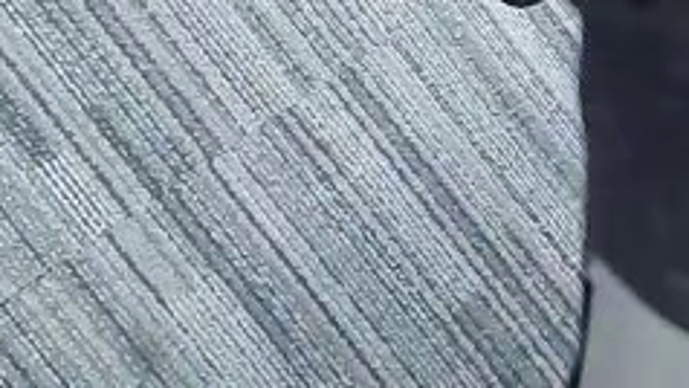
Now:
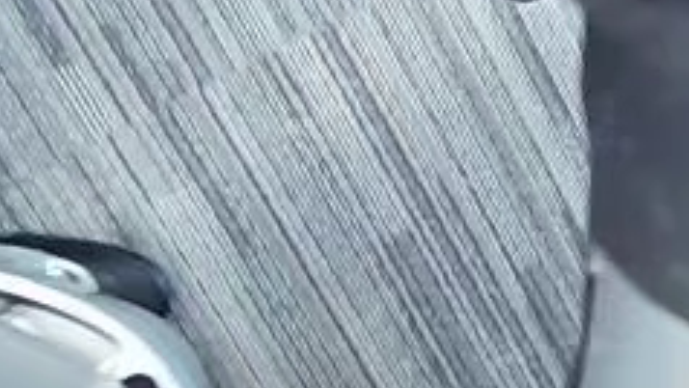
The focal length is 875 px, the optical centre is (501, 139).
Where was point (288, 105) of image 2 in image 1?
[315, 168]
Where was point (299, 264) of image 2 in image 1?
[355, 355]
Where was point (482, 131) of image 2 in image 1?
[546, 165]
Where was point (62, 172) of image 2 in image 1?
[56, 284]
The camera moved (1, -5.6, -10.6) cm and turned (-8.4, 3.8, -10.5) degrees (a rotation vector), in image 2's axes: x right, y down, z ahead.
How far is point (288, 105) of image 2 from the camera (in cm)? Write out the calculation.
In image 1: (315, 168)
Lens distortion: small
Without the rotation = (315, 168) rotated by (8.4, -3.8, 10.5) degrees = (261, -1)
Disparity in y = -1 − 105 = -106 px
Pixels from centre = -1 − 139 = -140 px
Depth = (focal length × move down − pixels from centre × move ahead) ÷ disparity = (875 × (-5.6) − (-140) × (-10.6)) ÷ (-106) = (-4900 − 1484) ÷ (-106) = -6384 ÷ (-106) = 60.2 cm
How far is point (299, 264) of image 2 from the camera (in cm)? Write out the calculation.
In image 1: (355, 355)
Lens distortion: small
Without the rotation = (355, 355) rotated by (8.4, -3.8, 10.5) degrees = (274, 191)
Disparity in y = 191 − 264 = -73 px
Pixels from centre = 191 − 139 = 52 px
Depth = (focal length × move down − pixels from centre × move ahead) ÷ disparity = (875 × (-5.6) − 52 × (-10.6)) ÷ (-73) = (-4900 − (-551.2)) ÷ (-73) = -4348.8 ÷ (-73) = 59.6 cm
